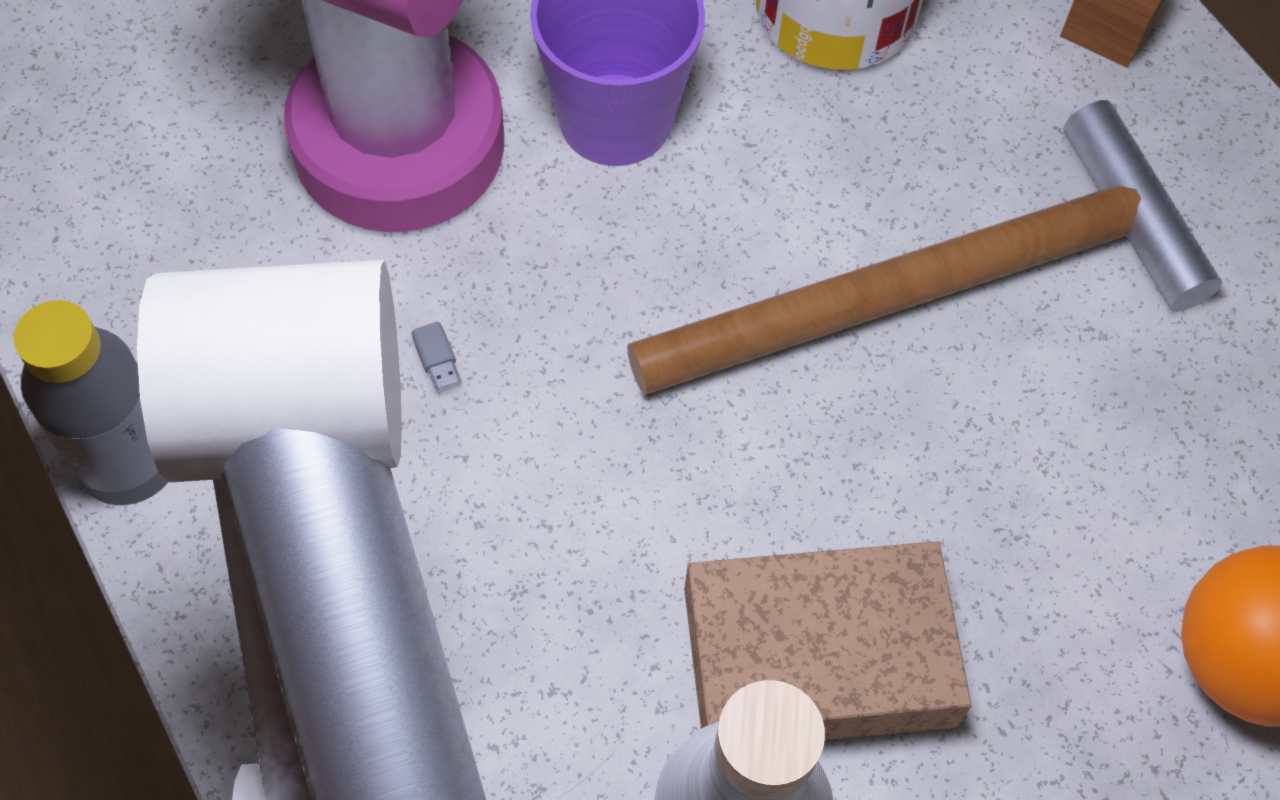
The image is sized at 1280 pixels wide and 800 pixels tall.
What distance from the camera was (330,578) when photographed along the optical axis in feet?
1.550

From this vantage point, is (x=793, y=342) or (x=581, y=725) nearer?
(x=581, y=725)

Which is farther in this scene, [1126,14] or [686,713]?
[1126,14]

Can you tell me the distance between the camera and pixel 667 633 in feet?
2.370

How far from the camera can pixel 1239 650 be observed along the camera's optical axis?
0.665 metres

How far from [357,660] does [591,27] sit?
440 millimetres

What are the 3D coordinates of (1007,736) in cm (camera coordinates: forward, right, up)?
(70.6, 15.6, -14.3)

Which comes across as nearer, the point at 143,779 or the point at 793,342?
the point at 793,342

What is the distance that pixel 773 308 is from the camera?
0.767 m

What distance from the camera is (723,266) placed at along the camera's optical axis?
2.646ft

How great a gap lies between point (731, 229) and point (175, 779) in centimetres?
92.4

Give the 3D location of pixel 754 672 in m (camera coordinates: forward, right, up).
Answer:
(0.680, 0.047, -0.111)

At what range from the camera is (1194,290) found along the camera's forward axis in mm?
784

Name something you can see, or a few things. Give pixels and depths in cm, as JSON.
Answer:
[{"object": "box", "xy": [832, 635], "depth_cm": 68.8}, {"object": "cup", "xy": [616, 53], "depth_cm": 84.0}]

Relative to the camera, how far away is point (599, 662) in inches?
28.17

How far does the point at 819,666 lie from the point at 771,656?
0.020 m

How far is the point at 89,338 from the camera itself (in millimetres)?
648

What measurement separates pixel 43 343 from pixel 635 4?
33.1 cm
